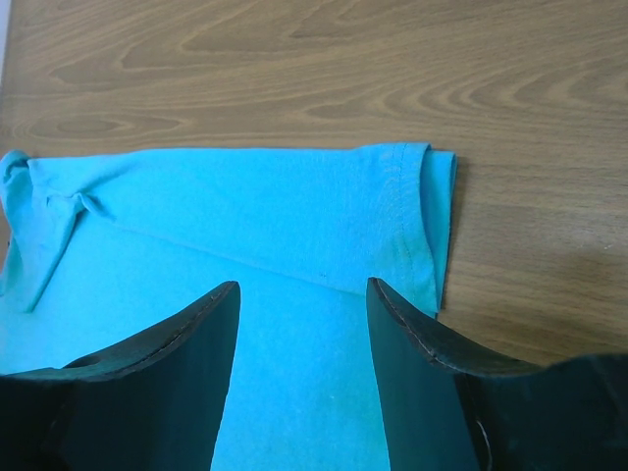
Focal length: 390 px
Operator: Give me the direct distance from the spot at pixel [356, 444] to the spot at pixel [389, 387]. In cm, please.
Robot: ~14 cm
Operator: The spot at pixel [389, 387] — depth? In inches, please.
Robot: ~4 in
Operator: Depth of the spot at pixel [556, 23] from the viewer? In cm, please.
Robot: ~19 cm
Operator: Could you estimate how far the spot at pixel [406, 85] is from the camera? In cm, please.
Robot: ~23 cm
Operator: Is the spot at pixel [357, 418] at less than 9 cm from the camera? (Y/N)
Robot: N
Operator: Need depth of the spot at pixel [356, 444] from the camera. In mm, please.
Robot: ~226 mm
